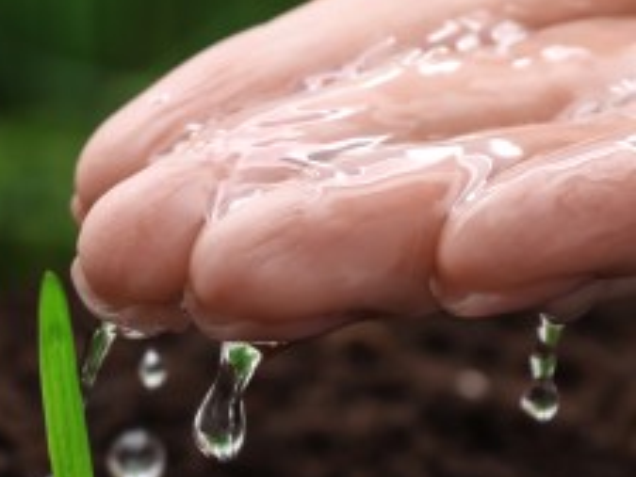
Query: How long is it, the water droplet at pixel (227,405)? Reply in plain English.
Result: Around 1.2 cm long.
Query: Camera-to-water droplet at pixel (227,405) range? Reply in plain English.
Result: Looks like 30.5 cm.
